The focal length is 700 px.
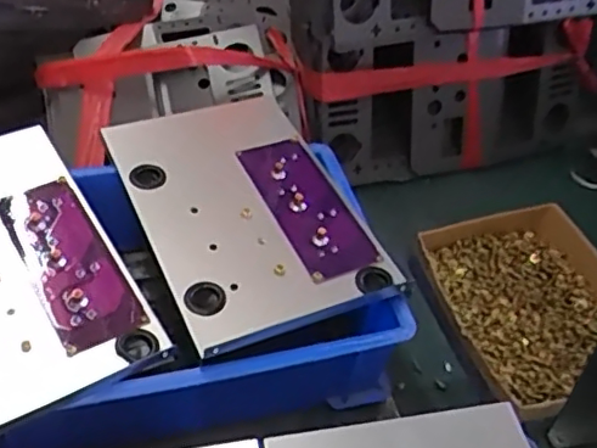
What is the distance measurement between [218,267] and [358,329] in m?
0.10

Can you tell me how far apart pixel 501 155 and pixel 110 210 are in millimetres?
378

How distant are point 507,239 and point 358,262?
0.591 ft

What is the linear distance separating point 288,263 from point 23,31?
37.9 cm

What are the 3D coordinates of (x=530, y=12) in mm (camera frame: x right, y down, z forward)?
(186, -169, 568)

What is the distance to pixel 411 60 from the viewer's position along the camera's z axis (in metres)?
0.61

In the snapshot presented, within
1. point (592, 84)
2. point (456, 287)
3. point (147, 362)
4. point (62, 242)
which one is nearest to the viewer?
point (147, 362)

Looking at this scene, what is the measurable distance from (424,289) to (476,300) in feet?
0.13

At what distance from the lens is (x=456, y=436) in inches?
15.44

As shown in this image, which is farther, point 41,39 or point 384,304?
point 41,39

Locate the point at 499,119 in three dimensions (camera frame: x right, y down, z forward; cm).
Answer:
(18.8, -9.8, 66.6)

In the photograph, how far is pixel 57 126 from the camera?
63.3 cm

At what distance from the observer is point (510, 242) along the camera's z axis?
0.59 meters

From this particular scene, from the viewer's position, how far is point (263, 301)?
0.44 meters

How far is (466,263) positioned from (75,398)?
326 millimetres

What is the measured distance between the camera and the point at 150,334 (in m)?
0.43

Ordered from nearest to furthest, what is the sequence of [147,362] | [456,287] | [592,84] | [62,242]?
1. [147,362]
2. [62,242]
3. [456,287]
4. [592,84]

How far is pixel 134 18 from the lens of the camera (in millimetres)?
734

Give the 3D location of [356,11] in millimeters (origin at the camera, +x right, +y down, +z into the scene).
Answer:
(48, -175, 581)

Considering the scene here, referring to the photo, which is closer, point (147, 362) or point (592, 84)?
point (147, 362)

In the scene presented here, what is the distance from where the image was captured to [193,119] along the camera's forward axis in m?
0.58

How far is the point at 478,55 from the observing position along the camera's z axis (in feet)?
2.03

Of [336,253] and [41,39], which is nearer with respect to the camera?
[336,253]
